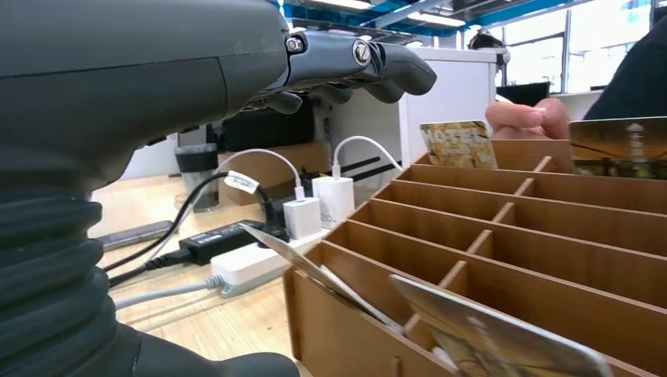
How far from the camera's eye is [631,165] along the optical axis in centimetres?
16.0

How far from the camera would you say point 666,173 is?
0.503 feet

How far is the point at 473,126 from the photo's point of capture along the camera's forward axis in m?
0.218

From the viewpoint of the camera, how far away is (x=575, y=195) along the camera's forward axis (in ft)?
0.594

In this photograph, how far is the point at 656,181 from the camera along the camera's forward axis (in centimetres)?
15.4

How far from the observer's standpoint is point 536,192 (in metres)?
0.198

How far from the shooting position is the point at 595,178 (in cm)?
17.2

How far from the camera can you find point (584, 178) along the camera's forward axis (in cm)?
17.6
